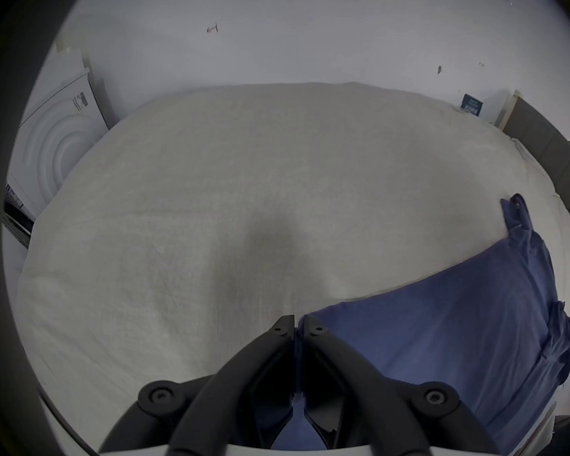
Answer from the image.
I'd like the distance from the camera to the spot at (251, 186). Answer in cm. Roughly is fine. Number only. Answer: 25
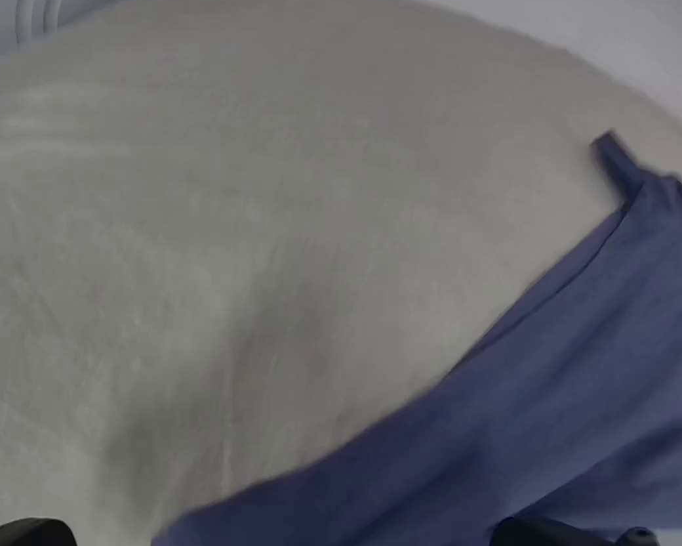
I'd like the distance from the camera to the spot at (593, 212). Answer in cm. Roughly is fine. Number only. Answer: 31
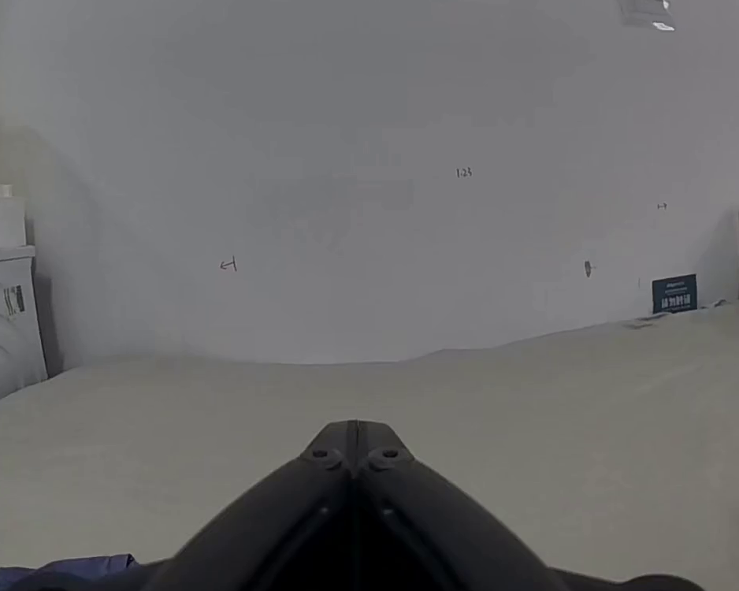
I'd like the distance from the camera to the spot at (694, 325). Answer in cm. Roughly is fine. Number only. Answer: 97
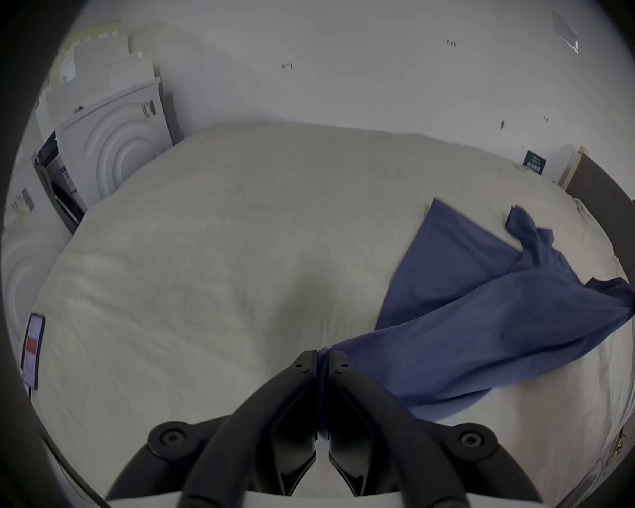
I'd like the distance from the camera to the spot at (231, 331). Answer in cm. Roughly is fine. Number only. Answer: 21
